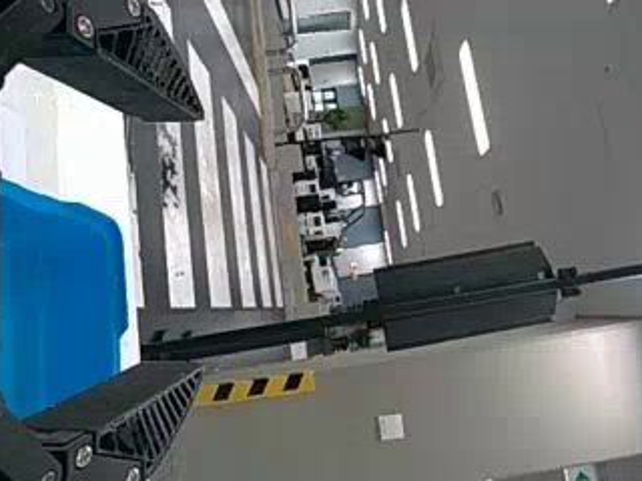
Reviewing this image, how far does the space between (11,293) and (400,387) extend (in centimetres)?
213.8

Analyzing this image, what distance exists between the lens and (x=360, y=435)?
2.294m

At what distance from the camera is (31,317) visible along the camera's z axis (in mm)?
448

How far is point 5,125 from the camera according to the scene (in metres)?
0.458

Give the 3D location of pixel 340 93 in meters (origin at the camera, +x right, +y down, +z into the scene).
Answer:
(0.366, -2.728, 8.038)

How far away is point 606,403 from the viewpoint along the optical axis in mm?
2193

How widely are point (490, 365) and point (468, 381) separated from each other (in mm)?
148

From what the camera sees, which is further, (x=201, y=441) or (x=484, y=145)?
(x=484, y=145)

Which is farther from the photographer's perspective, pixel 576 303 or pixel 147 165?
pixel 576 303

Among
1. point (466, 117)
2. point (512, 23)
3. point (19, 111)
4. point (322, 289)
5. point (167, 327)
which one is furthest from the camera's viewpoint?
point (322, 289)

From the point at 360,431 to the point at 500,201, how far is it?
9.796 ft

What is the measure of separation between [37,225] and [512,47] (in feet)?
13.277

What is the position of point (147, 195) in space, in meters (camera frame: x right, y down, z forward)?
(-0.972, -0.255, 2.556)

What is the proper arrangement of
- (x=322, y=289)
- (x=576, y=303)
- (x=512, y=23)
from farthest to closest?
(x=322, y=289) → (x=512, y=23) → (x=576, y=303)

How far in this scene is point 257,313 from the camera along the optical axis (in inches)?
192.76

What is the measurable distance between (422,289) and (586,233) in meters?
1.820

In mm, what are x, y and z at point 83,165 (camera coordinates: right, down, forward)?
(-299, -95, 578)

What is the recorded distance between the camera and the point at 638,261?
2306mm

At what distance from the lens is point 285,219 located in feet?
24.976

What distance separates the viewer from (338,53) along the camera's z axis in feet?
26.696

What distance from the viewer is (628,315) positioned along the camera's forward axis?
244.4cm

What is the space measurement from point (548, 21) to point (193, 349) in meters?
3.149

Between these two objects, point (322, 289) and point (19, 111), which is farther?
point (322, 289)
